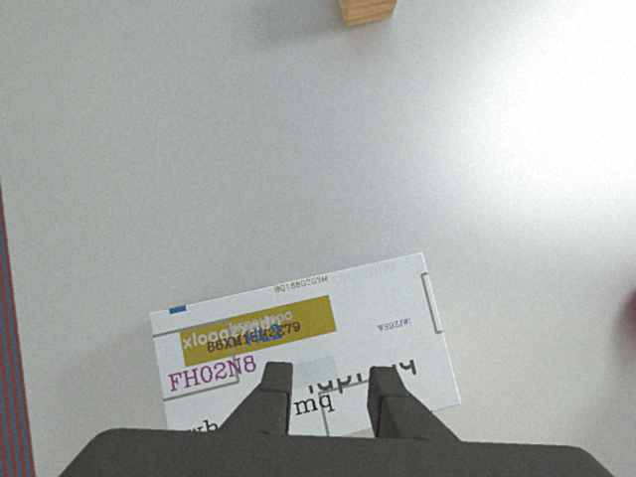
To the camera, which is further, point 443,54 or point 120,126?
point 443,54

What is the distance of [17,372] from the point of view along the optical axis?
93.4 cm

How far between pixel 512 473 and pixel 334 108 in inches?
8.41

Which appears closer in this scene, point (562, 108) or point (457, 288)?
point (457, 288)

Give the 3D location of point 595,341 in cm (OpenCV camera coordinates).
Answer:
(17.5, 6.5, 22.6)

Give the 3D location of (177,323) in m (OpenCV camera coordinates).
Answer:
(-0.072, 0.043, 0.183)

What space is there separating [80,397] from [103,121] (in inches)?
6.42

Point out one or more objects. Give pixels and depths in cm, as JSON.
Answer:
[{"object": "box", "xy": [311, 337], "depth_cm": 18.7}]

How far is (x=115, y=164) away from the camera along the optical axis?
221 mm

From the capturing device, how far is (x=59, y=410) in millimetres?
200

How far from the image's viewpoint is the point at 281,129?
0.757 feet

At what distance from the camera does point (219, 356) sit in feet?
0.599

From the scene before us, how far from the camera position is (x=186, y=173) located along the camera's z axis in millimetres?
223

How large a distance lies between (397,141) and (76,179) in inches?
7.94

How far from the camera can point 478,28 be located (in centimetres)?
25.0

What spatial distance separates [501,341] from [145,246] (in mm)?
225

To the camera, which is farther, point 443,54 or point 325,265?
point 443,54

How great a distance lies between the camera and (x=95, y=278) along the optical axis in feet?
0.692
